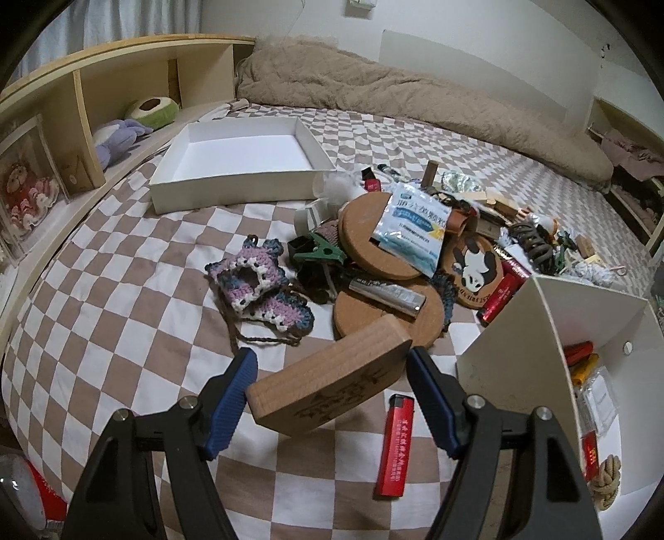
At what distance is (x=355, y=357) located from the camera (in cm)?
10.3

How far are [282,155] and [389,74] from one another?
74.2 cm

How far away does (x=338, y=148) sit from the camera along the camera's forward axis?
0.526 meters

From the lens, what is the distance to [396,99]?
2.488 ft

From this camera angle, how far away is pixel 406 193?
0.258 m

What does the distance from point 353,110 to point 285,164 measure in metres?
0.560

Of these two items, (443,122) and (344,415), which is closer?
(344,415)

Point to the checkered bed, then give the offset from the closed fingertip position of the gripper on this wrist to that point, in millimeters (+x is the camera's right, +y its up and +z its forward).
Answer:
(125, 332), offset (-191, -10, 48)

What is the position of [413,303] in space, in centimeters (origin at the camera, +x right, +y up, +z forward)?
(6.9, -1.6, 20.4)

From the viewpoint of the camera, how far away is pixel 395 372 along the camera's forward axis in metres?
0.125

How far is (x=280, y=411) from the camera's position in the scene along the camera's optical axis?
9.4 centimetres

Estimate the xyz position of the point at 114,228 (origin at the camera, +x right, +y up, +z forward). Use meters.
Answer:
(-0.312, 0.081, 0.265)

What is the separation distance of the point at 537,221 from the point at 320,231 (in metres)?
0.400

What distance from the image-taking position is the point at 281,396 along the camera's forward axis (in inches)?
3.75

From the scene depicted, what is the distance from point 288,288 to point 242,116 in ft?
2.303

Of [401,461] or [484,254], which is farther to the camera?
[484,254]

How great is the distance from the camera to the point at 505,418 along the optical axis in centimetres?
6.1

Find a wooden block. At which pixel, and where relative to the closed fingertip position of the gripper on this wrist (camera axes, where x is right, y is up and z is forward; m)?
(332,374), offset (0.001, -0.002, -0.031)

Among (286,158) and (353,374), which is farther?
(286,158)
